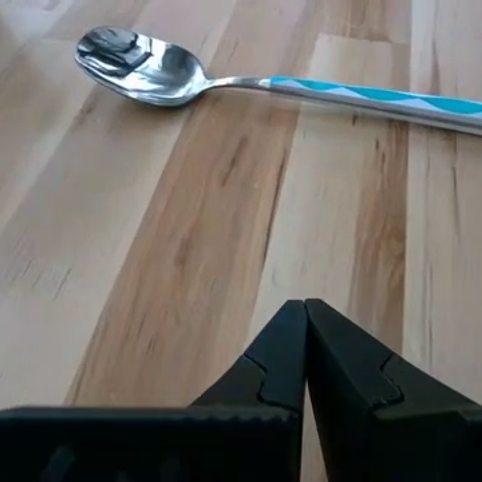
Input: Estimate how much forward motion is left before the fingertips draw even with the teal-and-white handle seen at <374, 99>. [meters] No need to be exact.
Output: 0.08 meters.
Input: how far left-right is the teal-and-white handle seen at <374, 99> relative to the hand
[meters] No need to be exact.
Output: 0.03 meters right.
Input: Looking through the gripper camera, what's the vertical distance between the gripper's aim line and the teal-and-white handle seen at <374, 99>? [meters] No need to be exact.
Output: 0.05 meters up.
